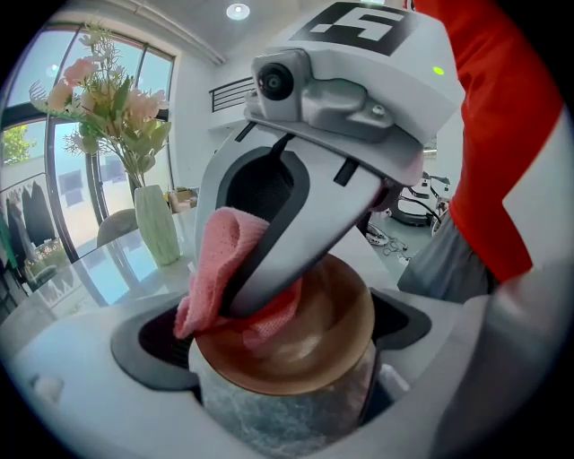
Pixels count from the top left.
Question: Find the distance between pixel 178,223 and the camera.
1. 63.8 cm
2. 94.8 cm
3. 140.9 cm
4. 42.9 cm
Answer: 4. 42.9 cm

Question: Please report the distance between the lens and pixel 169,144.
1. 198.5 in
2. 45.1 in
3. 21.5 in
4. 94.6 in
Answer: 4. 94.6 in

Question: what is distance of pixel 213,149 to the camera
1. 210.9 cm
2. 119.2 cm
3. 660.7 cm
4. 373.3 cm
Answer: 4. 373.3 cm

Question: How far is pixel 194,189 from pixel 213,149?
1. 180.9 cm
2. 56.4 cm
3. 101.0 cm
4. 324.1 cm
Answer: 1. 180.9 cm

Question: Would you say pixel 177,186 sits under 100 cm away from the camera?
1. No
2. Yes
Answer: 1. No

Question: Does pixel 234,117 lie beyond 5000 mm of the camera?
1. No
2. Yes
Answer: 1. No

